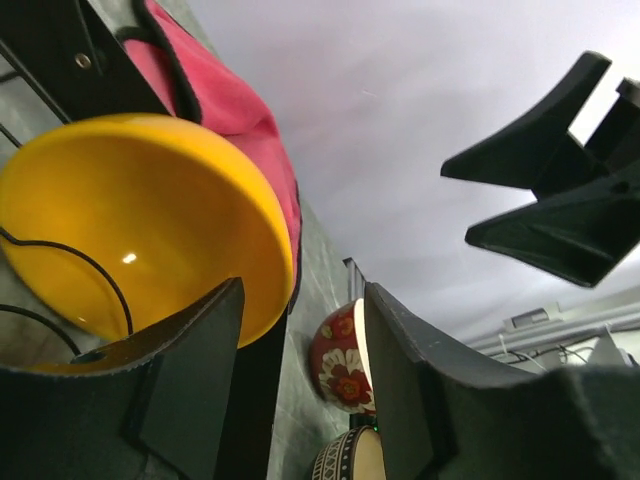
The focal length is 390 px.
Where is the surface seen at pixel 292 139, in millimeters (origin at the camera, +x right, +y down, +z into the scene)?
(-36, -142, 539)

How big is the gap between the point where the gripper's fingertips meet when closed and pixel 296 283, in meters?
0.259

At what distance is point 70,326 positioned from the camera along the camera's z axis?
0.580ft

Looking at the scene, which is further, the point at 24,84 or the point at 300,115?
the point at 300,115

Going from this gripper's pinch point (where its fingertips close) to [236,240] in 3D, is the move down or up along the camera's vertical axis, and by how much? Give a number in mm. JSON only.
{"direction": "up", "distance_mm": 19}

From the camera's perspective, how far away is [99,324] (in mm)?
171

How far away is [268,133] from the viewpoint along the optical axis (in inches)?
15.74

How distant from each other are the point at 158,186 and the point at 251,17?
38.5 cm

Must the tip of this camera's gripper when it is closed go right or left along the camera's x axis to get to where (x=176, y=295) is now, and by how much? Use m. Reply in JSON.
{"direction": "left", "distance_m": 0.058}

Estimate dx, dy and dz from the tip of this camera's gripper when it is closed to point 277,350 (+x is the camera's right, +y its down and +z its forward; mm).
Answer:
(-15, 36, 46)

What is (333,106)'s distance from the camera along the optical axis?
0.511m

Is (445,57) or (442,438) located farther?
(445,57)

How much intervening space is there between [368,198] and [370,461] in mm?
384

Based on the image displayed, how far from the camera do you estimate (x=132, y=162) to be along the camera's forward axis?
0.457 feet

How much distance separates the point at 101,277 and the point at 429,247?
551mm

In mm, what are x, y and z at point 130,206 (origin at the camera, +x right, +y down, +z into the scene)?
(-76, -15, 157)

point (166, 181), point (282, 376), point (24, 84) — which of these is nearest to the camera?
point (166, 181)

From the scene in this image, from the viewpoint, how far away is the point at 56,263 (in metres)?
0.157

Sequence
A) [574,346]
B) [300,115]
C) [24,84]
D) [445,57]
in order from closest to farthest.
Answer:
[24,84]
[445,57]
[300,115]
[574,346]

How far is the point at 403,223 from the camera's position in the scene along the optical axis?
0.616 m

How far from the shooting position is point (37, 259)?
0.153 metres

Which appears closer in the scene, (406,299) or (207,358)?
(207,358)

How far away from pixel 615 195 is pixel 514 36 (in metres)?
0.344

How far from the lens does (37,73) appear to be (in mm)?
172

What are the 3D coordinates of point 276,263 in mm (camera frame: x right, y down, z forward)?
(-16, 8, 150)

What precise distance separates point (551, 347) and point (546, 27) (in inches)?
21.52

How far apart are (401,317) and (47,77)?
184 millimetres
